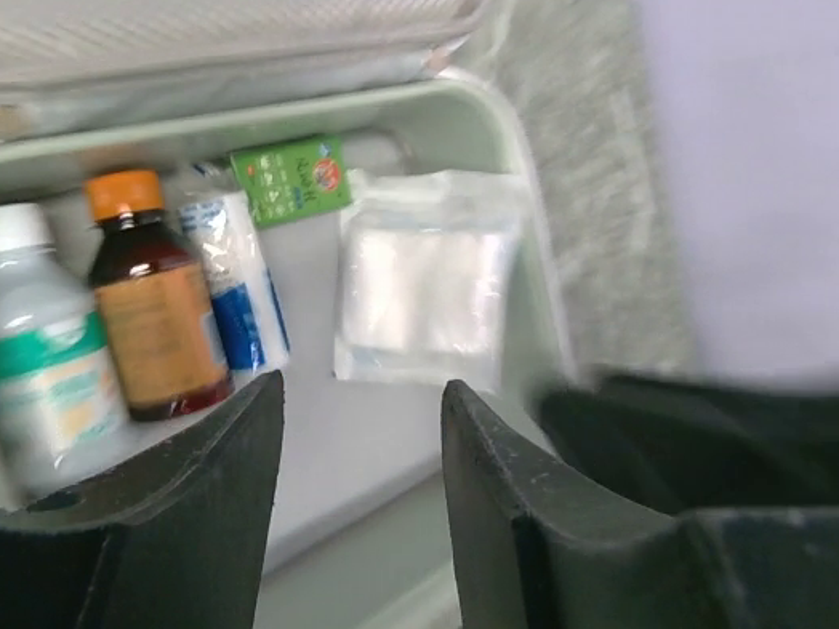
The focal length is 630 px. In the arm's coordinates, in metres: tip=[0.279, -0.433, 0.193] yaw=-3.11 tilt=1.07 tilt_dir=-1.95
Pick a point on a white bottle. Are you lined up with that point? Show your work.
White bottle: at (31, 328)
Where the gripper would land if lowered vertically: (190, 372)
Gap right in the picture ≈ -0.057 m
Gap up in the picture ≈ 0.016 m
Picture right, in the arm's axes = (cos(yaw), sin(yaw)) = (cos(-3.11), sin(-3.11)) = (-1.000, -0.032)
Picture up, in the arm's axes = (-sin(yaw), cos(yaw)) = (0.032, -1.000)
Move = gap right × picture right + gap up × picture up = -0.057 × (-1.000, -0.032) + 0.016 × (0.032, -1.000) = (0.058, -0.014) m
New position = tip + move = (0.279, -0.433) + (0.058, -0.014) = (0.337, -0.447) m
Length of the move = √(0.058² + (-0.014)²) = 0.060 m
Lined up (within 0.02 m)? 0.060 ≥ 0.02, so no
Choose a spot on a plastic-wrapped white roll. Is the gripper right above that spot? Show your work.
Plastic-wrapped white roll: at (216, 223)
Where the gripper would land if lowered vertically: (190, 372)
Gap right in the picture ≈ 0.012 m
Gap up in the picture ≈ 0.062 m
Picture right, in the arm's axes = (cos(yaw), sin(yaw)) = (cos(-3.11), sin(-3.11)) = (-1.000, -0.032)
Picture up, in the arm's axes = (-sin(yaw), cos(yaw)) = (0.032, -1.000)
Move = gap right × picture right + gap up × picture up = 0.012 × (-1.000, -0.032) + 0.062 × (0.032, -1.000) = (-0.010, -0.062) m
New position = tip + move = (0.279, -0.433) + (-0.010, -0.062) = (0.269, -0.495) m
Length of the move = √((-0.010)² + (-0.062)²) = 0.063 m
Lined up (within 0.02 m)? 0.063 ≥ 0.02, so no
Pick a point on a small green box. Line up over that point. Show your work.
Small green box: at (295, 180)
Where the gripper would land if lowered vertically: (190, 372)
Gap right in the picture ≈ 0.054 m
Gap up in the picture ≈ 0.090 m
Picture right, in the arm's axes = (cos(yaw), sin(yaw)) = (cos(-3.11), sin(-3.11)) = (-1.000, -0.032)
Picture up, in the arm's axes = (-sin(yaw), cos(yaw)) = (0.032, -1.000)
Move = gap right × picture right + gap up × picture up = 0.054 × (-1.000, -0.032) + 0.090 × (0.032, -1.000) = (-0.051, -0.092) m
New position = tip + move = (0.279, -0.433) + (-0.051, -0.092) = (0.228, -0.525) m
Length of the move = √((-0.051)² + (-0.092)²) = 0.105 m
Lined up before the move (within 0.02 m)? 0.105 ≥ 0.02, so no
